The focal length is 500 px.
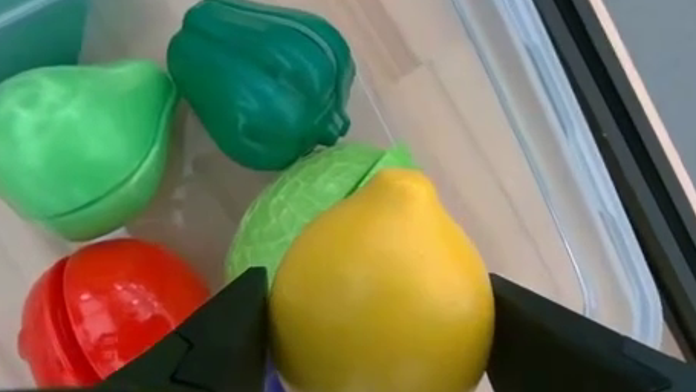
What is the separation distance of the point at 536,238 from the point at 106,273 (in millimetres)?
164

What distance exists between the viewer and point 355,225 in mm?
90

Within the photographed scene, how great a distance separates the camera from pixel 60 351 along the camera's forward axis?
11.6 cm

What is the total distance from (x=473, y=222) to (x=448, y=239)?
11.6cm

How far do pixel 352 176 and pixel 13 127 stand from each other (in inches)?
3.51

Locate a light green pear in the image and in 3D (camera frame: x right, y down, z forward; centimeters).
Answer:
(74, 137), at (-7.0, -1.5, 12.4)

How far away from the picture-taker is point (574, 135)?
0.145 meters

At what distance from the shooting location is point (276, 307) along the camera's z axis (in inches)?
3.64

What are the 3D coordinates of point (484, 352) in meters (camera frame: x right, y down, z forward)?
(0.025, 0.029, 0.093)

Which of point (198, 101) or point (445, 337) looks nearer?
point (445, 337)

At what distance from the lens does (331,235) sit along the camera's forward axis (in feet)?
0.299

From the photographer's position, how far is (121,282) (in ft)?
0.417

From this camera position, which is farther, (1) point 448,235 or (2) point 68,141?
(2) point 68,141

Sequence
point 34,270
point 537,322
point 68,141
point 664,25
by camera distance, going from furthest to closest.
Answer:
point 664,25 → point 34,270 → point 68,141 → point 537,322

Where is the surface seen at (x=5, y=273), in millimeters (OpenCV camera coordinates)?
(-119, 27, 164)

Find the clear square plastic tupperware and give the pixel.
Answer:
[556,221]

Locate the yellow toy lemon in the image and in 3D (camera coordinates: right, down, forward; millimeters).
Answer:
(383, 310), at (6, 20, 85)

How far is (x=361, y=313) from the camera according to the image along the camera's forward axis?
3.34 inches

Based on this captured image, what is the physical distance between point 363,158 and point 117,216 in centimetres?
7.2

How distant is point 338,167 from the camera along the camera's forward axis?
0.145m
